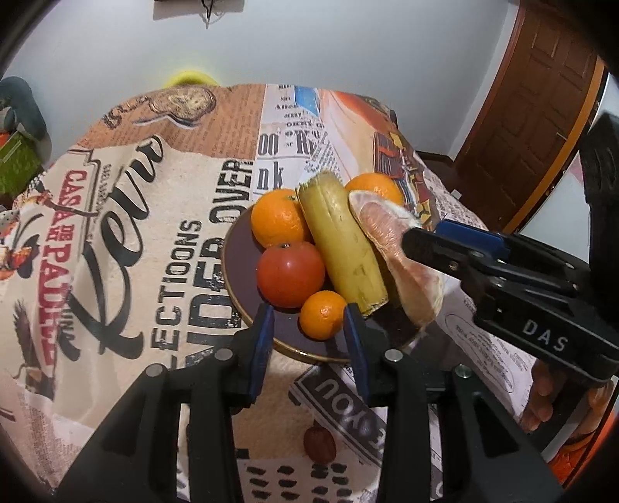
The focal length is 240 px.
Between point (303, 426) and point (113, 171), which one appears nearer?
point (303, 426)

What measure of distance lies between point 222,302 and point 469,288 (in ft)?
0.542

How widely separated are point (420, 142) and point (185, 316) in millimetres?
2019

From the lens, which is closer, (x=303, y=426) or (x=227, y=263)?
(x=303, y=426)

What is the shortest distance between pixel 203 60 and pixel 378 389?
1.263 m

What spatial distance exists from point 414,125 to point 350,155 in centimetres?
157.2

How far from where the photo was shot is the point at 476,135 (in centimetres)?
149.6

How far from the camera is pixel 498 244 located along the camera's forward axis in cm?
12.2

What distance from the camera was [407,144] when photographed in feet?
1.424

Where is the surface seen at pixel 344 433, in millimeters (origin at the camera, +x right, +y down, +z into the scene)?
(24, 128, 128)

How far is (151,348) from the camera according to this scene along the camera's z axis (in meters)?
0.135

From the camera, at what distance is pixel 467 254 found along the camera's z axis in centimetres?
9.6

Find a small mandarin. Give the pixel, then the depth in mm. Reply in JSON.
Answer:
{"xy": [323, 315], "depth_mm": 147}

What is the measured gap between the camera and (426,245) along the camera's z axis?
11.9 cm

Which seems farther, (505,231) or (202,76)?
(505,231)

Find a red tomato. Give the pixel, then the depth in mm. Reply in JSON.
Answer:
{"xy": [289, 272], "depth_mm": 155}

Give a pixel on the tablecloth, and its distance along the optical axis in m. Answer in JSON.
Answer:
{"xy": [154, 216], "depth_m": 0.211}

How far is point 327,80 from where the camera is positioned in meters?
1.058

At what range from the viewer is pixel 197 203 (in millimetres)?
239

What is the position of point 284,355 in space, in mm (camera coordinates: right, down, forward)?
(-19, 77, 159)
